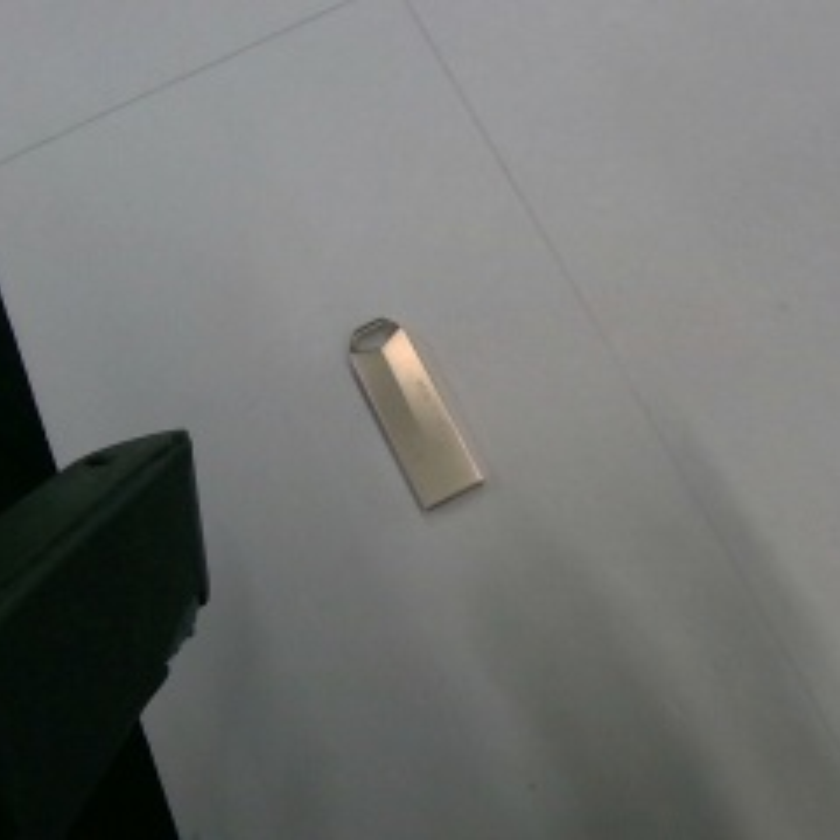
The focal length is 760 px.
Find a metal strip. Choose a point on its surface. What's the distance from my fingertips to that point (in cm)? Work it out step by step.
Where the fingertips would meet: at (562, 463), depth ≈ 11.2 cm
Metal strip: at (439, 467), depth ≈ 14.5 cm
Ahead = object depth − fingertip depth = 14.5 − 11.2 = 3.3 cm
Right of the fingertips ≈ -2.1 cm
Down from the fingertips ≈ 0.3 cm
Total distance = √(ahead² + right² + down²) = √(3.3² + (-2.1)² + 0.3²) = 3.9 cm
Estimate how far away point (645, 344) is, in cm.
14.9
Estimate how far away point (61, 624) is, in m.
0.063
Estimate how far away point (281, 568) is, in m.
0.143
